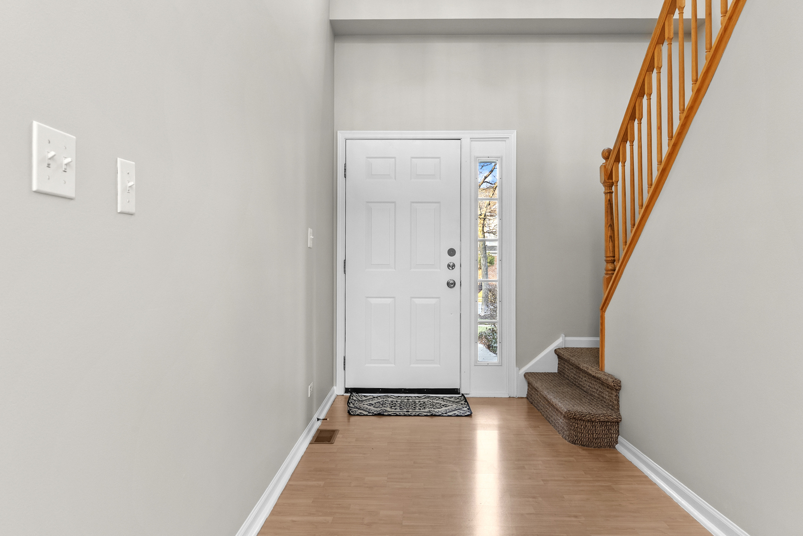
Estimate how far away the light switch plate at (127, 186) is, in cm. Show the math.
Edge pixels: (126, 160), (125, 213)
Real size ≈ 11.6 cm
Size in the image = sqrt((126 - 125)^2 + (213 - 160)^2) = 53 px
Focal length ≈ 560 px
Depth = focal length * real size / size in the image = 560 * 11.6 / 53 = 122.6 cm
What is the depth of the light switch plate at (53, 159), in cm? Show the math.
Edge pixels: (54, 128), (53, 195)
Real size ≈ 11.5 cm
Size in the image = sqrt((54 - 53)^2 + (195 - 128)^2) = 67 px
Depth = focal length * real size / size in the image = 560 * 11.5 / 67 = 96.1 cm
